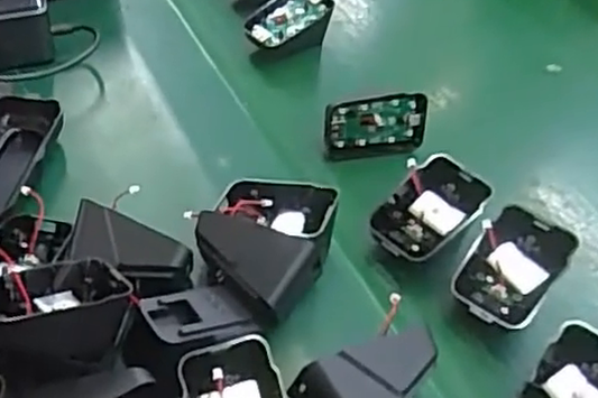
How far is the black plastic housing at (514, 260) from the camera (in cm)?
41.8
